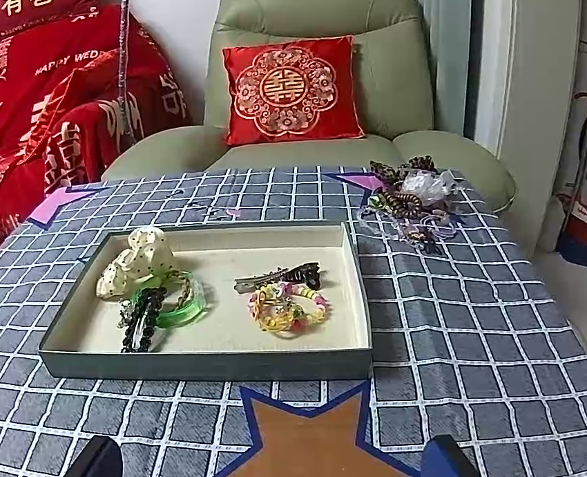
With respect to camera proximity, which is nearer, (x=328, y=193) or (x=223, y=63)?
(x=328, y=193)

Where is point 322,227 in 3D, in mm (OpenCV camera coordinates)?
(34, -13, 497)

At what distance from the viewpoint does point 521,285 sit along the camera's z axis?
17.54 inches

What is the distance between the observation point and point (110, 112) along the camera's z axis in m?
1.141

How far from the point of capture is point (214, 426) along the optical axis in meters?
0.293

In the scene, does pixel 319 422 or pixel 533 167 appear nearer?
pixel 319 422

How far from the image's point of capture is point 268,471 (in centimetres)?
26.0

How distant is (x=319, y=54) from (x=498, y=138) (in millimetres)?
632

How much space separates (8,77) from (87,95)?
765 millimetres

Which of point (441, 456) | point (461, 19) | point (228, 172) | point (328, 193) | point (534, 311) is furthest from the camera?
point (461, 19)

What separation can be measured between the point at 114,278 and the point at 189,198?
26.2 cm

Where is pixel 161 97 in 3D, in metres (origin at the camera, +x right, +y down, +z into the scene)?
(-0.534, -0.609, 1.659)

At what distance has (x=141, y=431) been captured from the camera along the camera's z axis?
286 millimetres

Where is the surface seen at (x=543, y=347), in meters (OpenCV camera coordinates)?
(0.250, 0.095, 0.360)

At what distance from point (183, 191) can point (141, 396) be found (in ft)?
1.367

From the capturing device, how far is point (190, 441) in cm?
28.1

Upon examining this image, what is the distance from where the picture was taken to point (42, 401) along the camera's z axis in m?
0.307

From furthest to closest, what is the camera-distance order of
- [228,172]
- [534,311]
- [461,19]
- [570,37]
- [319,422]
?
[461,19] → [570,37] → [228,172] → [534,311] → [319,422]

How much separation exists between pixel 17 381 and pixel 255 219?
36.3cm

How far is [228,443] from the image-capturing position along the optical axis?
0.918 ft

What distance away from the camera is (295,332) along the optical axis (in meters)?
0.379

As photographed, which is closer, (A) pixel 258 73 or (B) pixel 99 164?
(B) pixel 99 164

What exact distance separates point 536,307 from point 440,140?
771 mm
